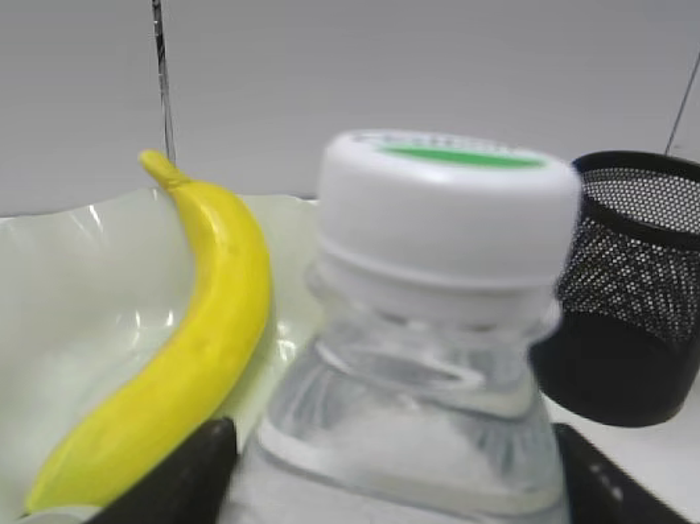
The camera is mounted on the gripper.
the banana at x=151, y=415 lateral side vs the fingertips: left
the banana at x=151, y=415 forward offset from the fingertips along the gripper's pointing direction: 0.10 metres
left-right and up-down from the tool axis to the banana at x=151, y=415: left by 0.08 metres, down by 0.05 metres
